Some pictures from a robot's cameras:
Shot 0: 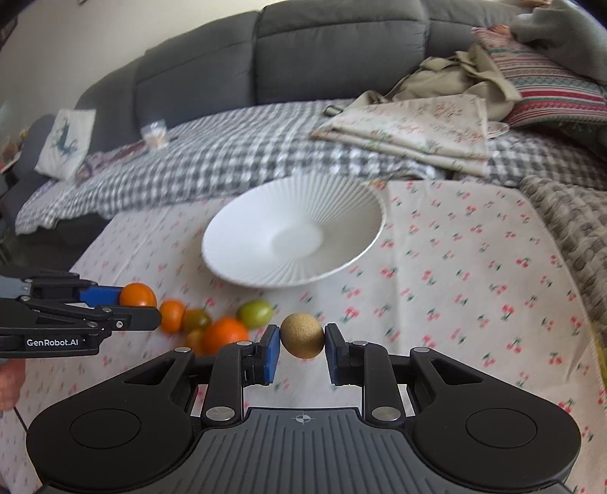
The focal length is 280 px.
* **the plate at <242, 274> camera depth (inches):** 11
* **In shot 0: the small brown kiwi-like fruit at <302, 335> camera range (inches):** 5
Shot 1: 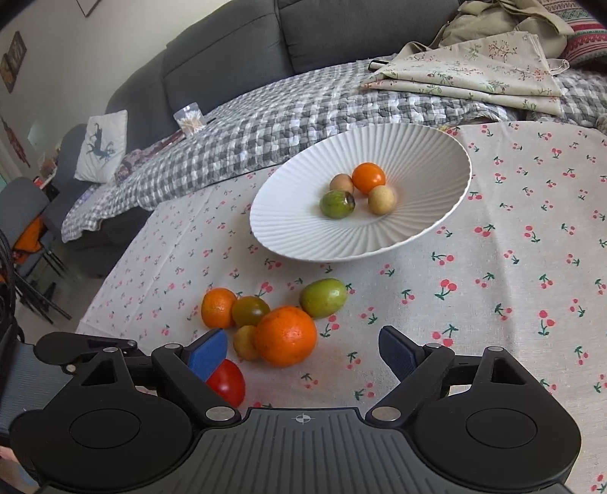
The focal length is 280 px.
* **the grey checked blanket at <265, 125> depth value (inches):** 17
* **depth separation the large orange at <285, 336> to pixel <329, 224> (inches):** 4
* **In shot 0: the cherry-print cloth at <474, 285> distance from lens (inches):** 10
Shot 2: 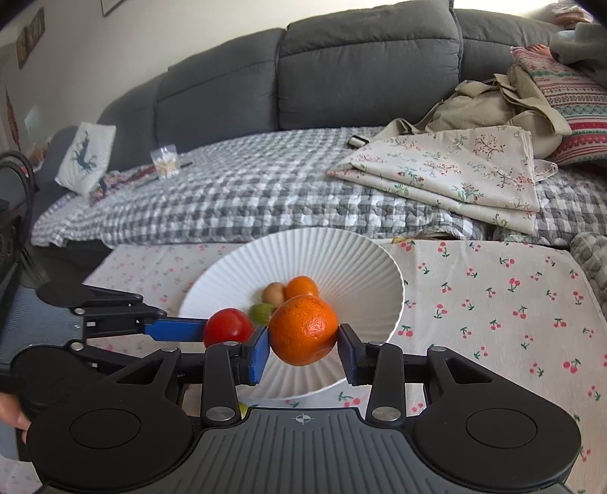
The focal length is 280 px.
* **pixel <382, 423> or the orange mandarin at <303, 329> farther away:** orange mandarin at <303, 329>
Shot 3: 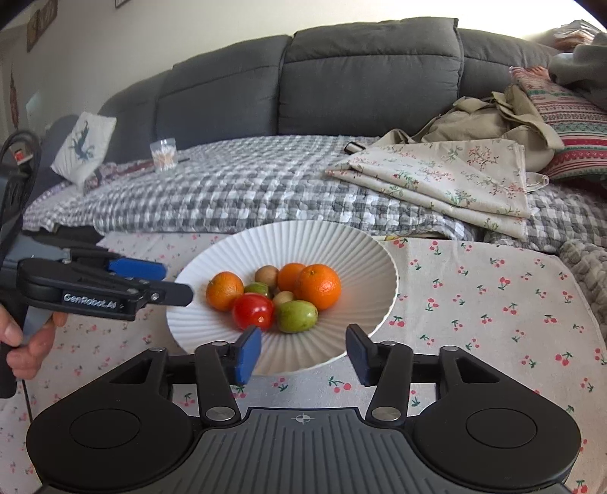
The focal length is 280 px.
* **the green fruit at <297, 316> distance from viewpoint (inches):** 9
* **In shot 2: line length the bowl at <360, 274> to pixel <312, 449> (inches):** 9
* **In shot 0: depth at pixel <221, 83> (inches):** 33
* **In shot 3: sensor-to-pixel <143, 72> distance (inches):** 42
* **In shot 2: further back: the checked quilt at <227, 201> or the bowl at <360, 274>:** checked quilt
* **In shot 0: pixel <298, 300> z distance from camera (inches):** 11
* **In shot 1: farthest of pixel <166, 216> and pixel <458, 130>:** pixel <166, 216>
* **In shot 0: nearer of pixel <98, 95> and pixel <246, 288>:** pixel <246, 288>
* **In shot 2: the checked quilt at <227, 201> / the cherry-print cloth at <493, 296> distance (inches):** 16
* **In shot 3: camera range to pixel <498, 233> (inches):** 12
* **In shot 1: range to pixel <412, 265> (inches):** 8
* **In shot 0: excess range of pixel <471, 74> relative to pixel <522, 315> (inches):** 10
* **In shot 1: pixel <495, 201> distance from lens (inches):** 8
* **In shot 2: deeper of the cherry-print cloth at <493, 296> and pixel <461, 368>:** cherry-print cloth at <493, 296>
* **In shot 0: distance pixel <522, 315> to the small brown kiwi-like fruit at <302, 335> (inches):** 8
